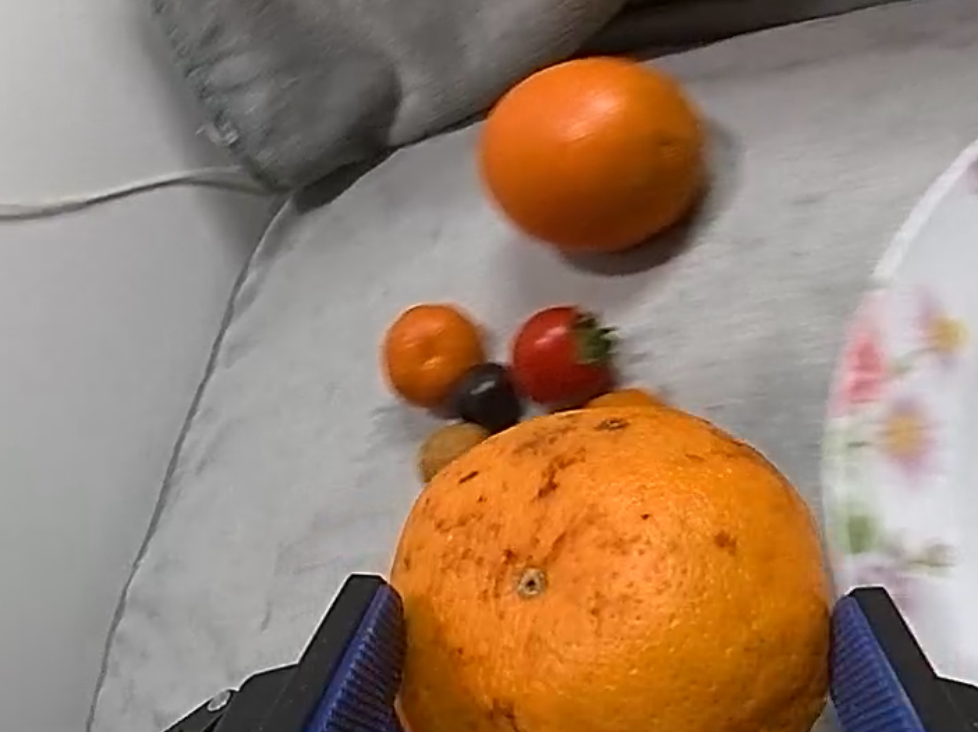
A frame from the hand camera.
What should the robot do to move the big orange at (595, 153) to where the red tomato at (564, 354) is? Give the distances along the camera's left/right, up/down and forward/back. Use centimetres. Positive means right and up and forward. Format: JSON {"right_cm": -0.9, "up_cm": -5.9, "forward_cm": 0.8}
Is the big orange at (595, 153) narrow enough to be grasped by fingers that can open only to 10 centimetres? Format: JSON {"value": true}
